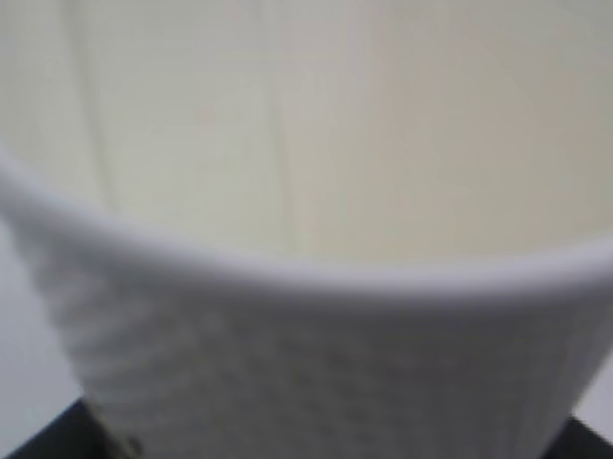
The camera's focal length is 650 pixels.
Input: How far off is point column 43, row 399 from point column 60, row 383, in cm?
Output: 1.1 cm
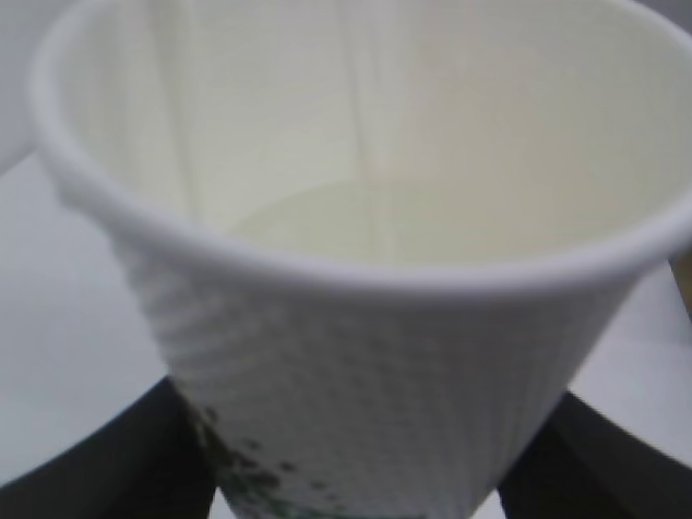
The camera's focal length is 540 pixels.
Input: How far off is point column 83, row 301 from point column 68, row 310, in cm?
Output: 1.1 cm
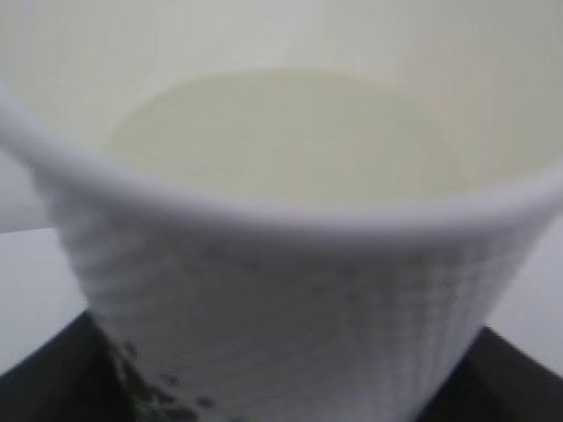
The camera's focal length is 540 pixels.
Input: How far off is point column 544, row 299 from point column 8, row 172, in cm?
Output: 29.9 cm
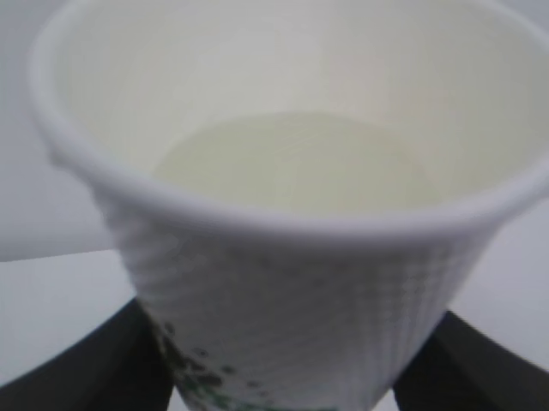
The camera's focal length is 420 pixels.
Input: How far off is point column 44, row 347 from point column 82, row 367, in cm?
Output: 21.2 cm
